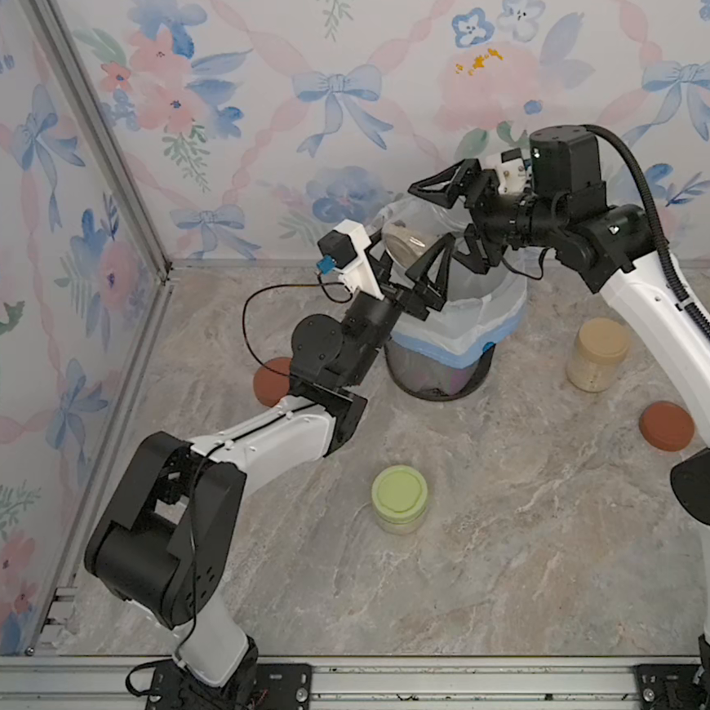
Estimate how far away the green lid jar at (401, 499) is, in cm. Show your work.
Real size ~ 10.1 cm
Endpoints: (401, 463), (401, 535)
Apparent size = 535 - 463 = 72 px
Focal length ~ 610 px
Depth = focal length * real size / apparent size = 610 * 10.1 / 72 = 85.6 cm
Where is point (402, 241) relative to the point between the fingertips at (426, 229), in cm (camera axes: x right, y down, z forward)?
-2.8, 2.0, -3.4
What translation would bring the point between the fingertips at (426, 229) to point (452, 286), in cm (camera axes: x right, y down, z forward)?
3.0, 7.1, -2.6
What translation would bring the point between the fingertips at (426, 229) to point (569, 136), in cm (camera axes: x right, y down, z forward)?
13.9, -7.1, -13.4
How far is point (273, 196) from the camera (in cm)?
113.9
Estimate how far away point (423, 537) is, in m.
0.888
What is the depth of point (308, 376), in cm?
62.2
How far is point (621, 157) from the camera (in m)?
0.618
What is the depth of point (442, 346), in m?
0.842
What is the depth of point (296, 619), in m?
0.820
